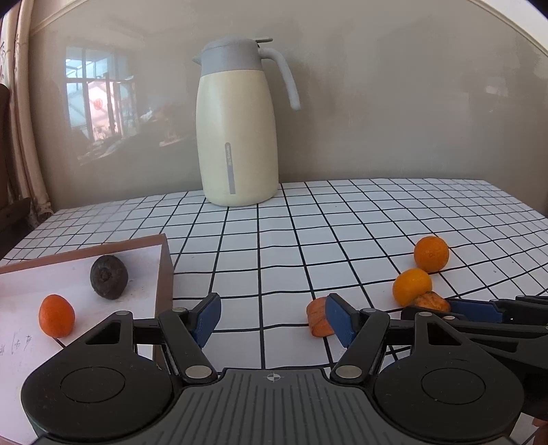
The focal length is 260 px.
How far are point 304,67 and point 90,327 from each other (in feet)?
1.751

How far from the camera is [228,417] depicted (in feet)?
0.146

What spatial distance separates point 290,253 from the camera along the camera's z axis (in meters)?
0.284

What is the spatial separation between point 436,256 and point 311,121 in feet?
1.211

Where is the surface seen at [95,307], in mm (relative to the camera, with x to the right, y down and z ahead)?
(-176, 71, 202)

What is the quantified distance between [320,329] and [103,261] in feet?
0.688

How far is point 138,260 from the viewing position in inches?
9.18

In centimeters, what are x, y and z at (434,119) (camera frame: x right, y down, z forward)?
(37.9, -27.6, 46.9)

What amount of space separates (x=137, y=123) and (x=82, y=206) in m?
0.240

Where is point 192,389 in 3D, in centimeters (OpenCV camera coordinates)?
(-2.0, 3.8, 5.3)

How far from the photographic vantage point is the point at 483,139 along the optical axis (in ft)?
1.589

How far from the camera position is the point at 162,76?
41.1 cm

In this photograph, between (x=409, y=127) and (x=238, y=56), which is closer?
(x=238, y=56)

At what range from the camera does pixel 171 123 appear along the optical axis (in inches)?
18.11

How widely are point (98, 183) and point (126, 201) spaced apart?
123 mm

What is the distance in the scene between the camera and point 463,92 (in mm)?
430

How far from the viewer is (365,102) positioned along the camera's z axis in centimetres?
45.7

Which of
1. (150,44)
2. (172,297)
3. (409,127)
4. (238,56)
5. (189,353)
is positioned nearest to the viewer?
(189,353)

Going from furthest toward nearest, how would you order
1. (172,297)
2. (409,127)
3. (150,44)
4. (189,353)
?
1. (409,127)
2. (150,44)
3. (172,297)
4. (189,353)

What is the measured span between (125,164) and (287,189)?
14.41 inches

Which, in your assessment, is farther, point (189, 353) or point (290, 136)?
point (290, 136)

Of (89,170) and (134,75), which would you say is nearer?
(134,75)

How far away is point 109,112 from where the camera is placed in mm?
431
